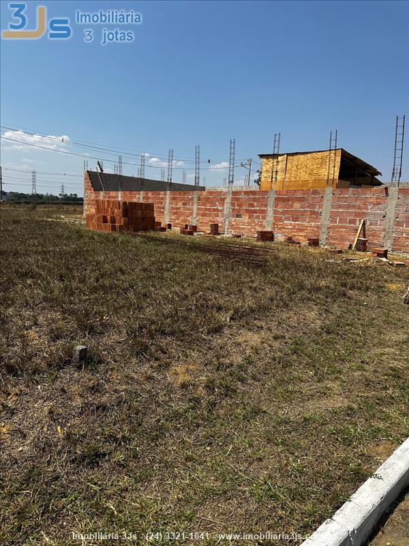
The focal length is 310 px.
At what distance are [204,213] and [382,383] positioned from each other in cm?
1165

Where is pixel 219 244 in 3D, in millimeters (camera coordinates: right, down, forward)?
(460, -848, 9414)

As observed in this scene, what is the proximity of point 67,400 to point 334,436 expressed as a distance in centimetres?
175

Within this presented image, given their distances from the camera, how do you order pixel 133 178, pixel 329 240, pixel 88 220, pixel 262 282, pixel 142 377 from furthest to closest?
pixel 133 178 → pixel 88 220 → pixel 329 240 → pixel 262 282 → pixel 142 377

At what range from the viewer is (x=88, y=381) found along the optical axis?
7.47ft

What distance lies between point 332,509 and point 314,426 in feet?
1.98

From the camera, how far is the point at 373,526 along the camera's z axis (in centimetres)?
146

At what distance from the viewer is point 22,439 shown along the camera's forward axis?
1.83 metres

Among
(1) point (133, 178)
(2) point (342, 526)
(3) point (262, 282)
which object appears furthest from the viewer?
(1) point (133, 178)

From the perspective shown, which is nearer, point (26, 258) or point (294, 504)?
point (294, 504)

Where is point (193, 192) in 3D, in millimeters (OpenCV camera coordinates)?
(-499, -3553, 13938)

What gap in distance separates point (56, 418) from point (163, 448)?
703mm

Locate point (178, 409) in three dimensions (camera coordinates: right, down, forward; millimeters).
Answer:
(-181, 938, 2168)

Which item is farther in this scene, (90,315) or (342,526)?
(90,315)

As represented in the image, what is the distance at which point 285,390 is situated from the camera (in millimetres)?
2439

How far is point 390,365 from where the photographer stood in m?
2.88

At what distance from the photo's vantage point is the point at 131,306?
11.5 feet

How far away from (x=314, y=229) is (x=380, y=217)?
2.03 metres

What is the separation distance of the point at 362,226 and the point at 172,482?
888cm

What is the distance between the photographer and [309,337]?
3.31 m

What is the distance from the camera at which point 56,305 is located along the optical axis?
11.2 feet

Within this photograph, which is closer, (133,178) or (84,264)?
(84,264)

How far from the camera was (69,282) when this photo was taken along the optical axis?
4.18 meters
